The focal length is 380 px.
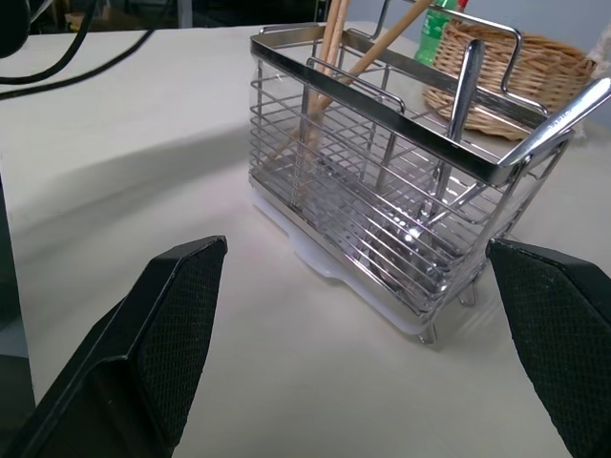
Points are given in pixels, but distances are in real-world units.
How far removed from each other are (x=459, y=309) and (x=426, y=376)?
71 mm

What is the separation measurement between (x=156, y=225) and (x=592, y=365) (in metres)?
0.31

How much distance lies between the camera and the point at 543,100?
50.6 centimetres

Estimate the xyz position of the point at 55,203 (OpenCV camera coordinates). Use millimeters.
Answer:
(-212, -22, 322)

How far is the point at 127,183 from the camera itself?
355 millimetres

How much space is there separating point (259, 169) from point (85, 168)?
0.588 ft

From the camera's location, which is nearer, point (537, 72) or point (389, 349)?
point (389, 349)

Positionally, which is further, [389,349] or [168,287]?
[389,349]

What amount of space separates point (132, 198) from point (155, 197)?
2.0 cm

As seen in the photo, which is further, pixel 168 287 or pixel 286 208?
pixel 286 208

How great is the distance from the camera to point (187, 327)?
7.4 centimetres

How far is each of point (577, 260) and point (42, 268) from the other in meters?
0.31

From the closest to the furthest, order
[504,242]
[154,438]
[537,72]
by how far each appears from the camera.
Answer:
[154,438] < [504,242] < [537,72]

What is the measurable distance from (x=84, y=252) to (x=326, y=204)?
0.19 m

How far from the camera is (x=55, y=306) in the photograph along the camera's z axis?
9.85 inches

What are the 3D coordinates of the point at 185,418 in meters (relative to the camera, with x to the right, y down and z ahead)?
(-0.022, 0.037, 0.072)

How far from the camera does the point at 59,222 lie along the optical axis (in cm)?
30.6

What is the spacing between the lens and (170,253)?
0.08 m

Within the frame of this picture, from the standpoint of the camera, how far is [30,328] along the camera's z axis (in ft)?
0.78

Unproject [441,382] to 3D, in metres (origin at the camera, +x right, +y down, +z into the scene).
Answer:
(0.091, 0.099, 0.241)

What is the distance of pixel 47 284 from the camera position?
26.2 cm

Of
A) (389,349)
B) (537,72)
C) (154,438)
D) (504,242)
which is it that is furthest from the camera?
(537,72)

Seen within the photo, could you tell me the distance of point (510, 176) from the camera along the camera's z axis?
0.539 feet
